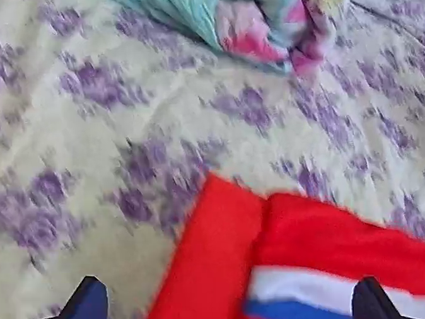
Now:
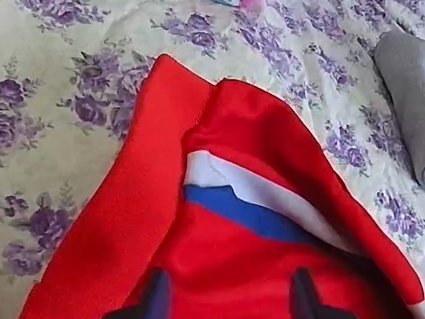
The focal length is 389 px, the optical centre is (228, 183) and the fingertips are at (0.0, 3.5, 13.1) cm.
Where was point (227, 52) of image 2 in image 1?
[283, 129]
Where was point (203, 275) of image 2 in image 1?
out of view
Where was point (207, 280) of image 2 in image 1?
out of view
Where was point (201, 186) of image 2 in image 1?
[263, 301]
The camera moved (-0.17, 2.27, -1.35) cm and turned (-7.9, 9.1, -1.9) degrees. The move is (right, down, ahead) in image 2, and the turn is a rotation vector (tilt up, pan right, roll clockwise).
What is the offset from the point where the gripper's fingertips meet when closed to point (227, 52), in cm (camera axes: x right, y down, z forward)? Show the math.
Same point in image 1: (283, 129)
Lens distortion: too large to triangulate
Depth by eye ≈ 27.3 cm
Right of the camera ≈ -0.1 cm
Down from the camera ≈ -9.6 cm
Offset = (right, down, depth) - fingertips = (-0.1, -9.6, 27.3) - (0.0, 3.5, 13.1) = (-0.1, -13.1, 14.2) cm
Between the fingers? no
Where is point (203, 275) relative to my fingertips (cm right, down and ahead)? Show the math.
Same point in image 1: out of view, so can't triangulate
Depth by eye ≈ 16.7 cm
Right of the camera = (x - centre x) × depth / focal length = (203 - 228) × 16.7 / 389 = -1.1 cm
Down from the camera = (y - centre y) × depth / focal length = (275 - 183) × 16.7 / 389 = 3.9 cm
Offset = (right, down, depth) - fingertips = (-1.1, 3.9, 16.7) - (0.0, 3.5, 13.1) = (-1.1, 0.4, 3.6) cm
Between the fingers? no
